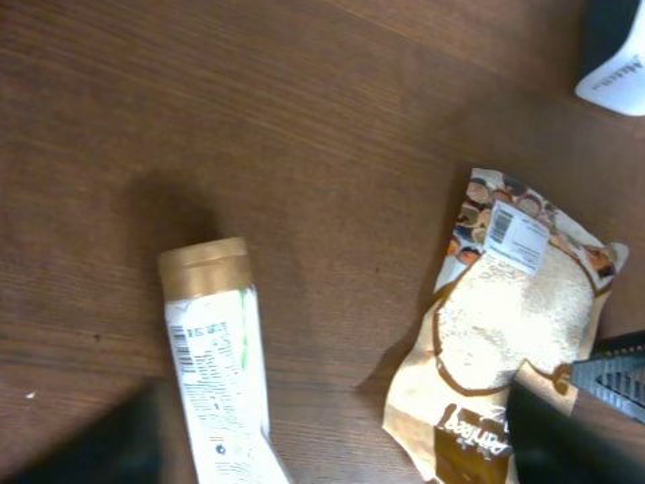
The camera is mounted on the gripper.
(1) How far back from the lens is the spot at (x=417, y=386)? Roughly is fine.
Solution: The camera is 0.28 m from the spot at (x=417, y=386).
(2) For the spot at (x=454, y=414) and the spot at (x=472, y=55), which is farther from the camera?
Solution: The more distant is the spot at (x=472, y=55).
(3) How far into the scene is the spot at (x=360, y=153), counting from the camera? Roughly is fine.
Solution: Estimated at 0.31 m.
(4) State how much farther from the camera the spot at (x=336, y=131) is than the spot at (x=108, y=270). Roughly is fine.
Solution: By about 0.05 m.
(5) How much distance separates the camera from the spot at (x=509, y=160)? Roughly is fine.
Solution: It's about 0.35 m away.
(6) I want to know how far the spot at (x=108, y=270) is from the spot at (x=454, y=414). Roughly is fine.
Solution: The distance is about 0.23 m.
